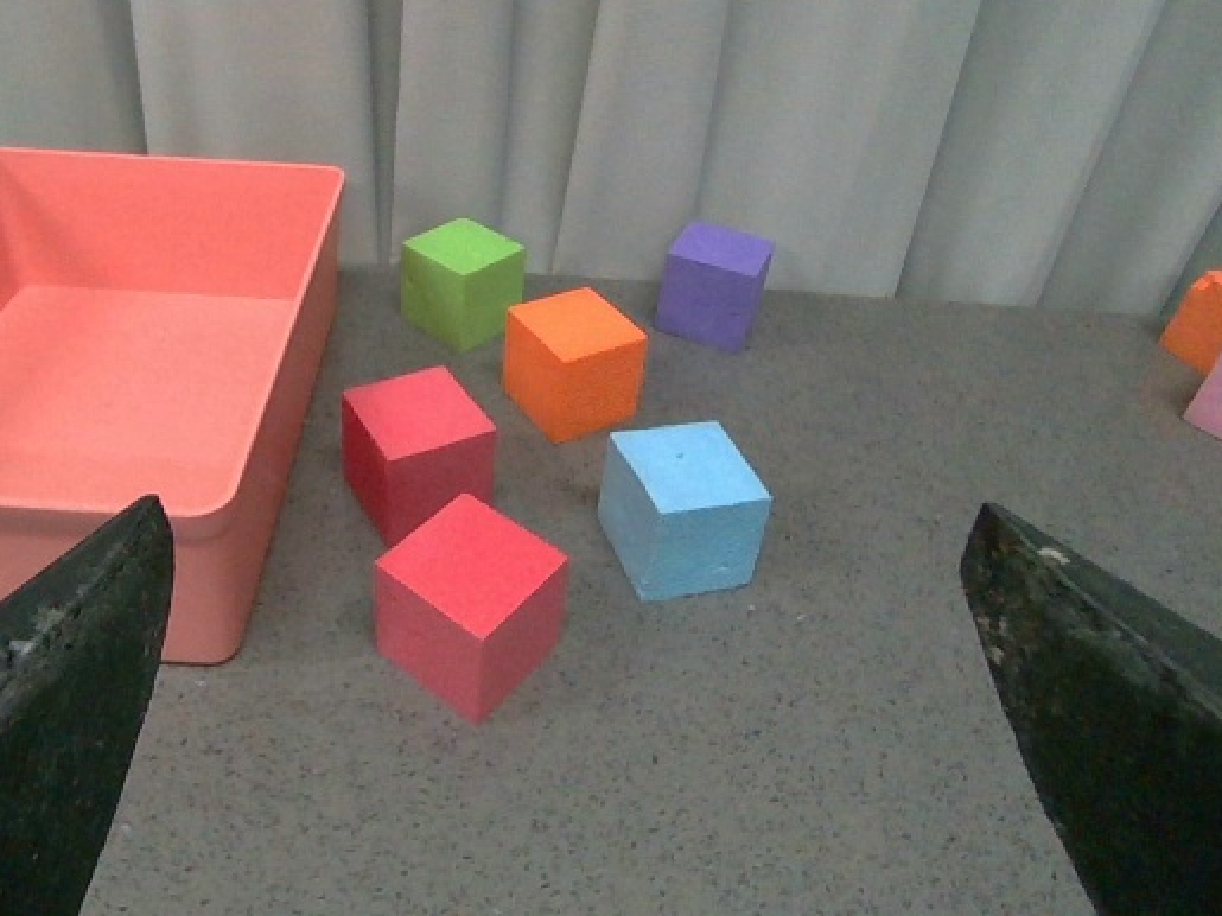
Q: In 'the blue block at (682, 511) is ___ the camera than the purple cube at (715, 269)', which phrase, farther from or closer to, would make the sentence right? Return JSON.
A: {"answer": "closer to"}
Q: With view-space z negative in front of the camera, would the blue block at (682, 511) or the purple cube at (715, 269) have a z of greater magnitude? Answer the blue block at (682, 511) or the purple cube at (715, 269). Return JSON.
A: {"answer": "the purple cube"}
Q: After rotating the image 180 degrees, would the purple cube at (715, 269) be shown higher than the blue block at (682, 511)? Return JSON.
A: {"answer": "no"}
